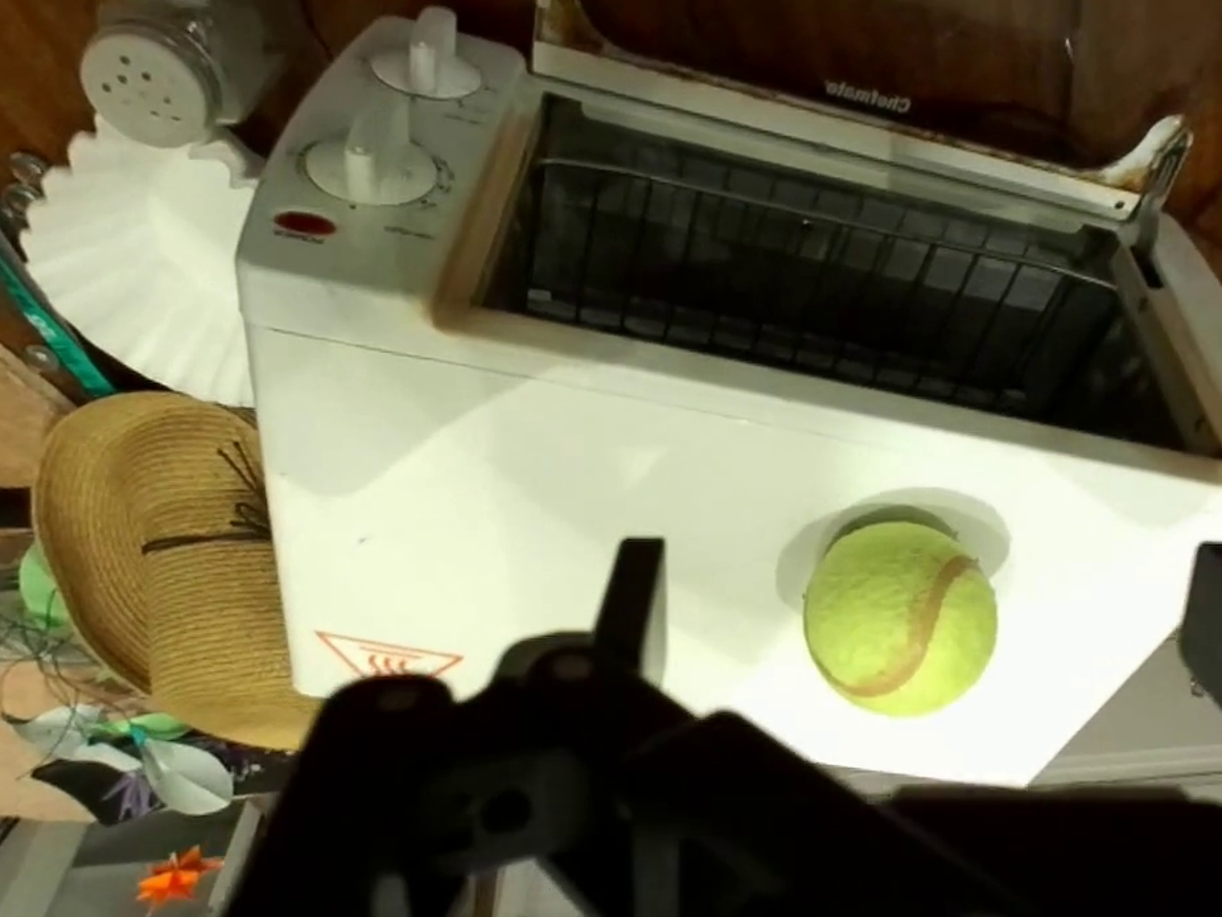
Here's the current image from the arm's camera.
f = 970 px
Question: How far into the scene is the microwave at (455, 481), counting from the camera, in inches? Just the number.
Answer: 12.5

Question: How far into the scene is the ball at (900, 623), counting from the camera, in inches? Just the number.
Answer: 11.7

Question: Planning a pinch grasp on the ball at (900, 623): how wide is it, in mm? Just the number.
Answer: 63

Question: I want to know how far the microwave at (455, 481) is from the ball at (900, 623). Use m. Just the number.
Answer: 0.151

